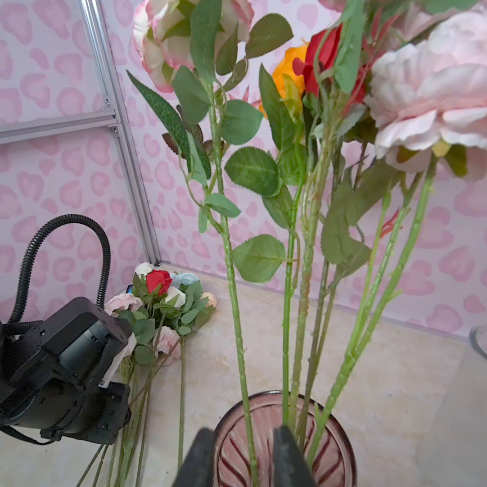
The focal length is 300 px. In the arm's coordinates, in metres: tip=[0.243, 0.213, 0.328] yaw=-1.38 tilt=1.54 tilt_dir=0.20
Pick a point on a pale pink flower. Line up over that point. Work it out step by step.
Pale pink flower: at (458, 87)
Spot straight below the gripper: below the picture
Gap right in the picture ~ 0.096 m
Gap up in the picture ~ 0.075 m
Picture right, in the arm's axes = (cos(yaw), sin(yaw)) = (cos(-1.38), sin(-1.38)) = (0.190, -0.982)
Picture up, in the arm's axes = (-sin(yaw), cos(yaw)) = (0.982, 0.190)
Move = gap right * picture right + gap up * picture up = 0.096 * (0.190, -0.982) + 0.075 * (0.982, 0.190) = (0.092, -0.080) m
New position = tip + move = (0.243, 0.213) + (0.092, -0.080) = (0.335, 0.133) m
Length of the move = sqrt(0.092**2 + (-0.080)**2) = 0.122 m
Lined up before the move (within 0.02 m)? 0.122 >= 0.02, so no
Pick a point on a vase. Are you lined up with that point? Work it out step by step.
Vase: at (473, 445)
Spot straight below the gripper: below the picture
Gap right in the picture ~ 0.209 m
Gap up in the picture ~ 0.124 m
Picture right, in the arm's axes = (cos(yaw), sin(yaw)) = (cos(-1.38), sin(-1.38)) = (0.190, -0.982)
Picture up, in the arm's axes = (-sin(yaw), cos(yaw)) = (0.982, 0.190)
Move = gap right * picture right + gap up * picture up = 0.209 * (0.190, -0.982) + 0.124 * (0.982, 0.190) = (0.161, -0.182) m
New position = tip + move = (0.243, 0.213) + (0.161, -0.182) = (0.404, 0.031) m
Length of the move = sqrt(0.161**2 + (-0.182)**2) = 0.243 m
Lined up (within 0.02 m)? 0.243 >= 0.02, so no
